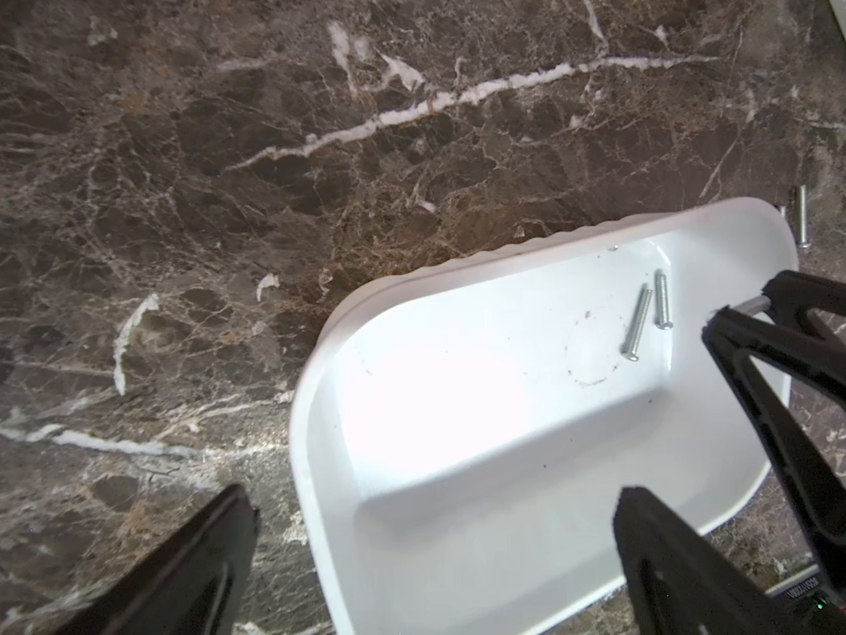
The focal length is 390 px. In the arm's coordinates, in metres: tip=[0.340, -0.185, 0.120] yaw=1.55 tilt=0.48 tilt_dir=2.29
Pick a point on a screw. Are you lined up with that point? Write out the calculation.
Screw: at (648, 292)
Where the gripper would land: (358, 364)
Error right in the picture ≈ 0.179 m
Error up in the picture ≈ 0.024 m
Picture right, in the arm's axes = (cos(yaw), sin(yaw)) = (cos(1.55), sin(1.55)) = (0.021, 1.000)
Picture up, in the arm's axes = (-sin(yaw), cos(yaw)) = (-1.000, 0.021)
Move = error right × picture right + error up × picture up = 0.179 × (0.021, 1.000) + 0.024 × (-1.000, 0.021) = (-0.020, 0.180) m
New position = tip + move = (0.340, -0.185) + (-0.020, 0.180) = (0.320, -0.005) m
Distance to move = √((-0.020)² + 0.180²) = 0.181 m
Lined up (within 0.02 m)? 0.181 ≥ 0.02, so no
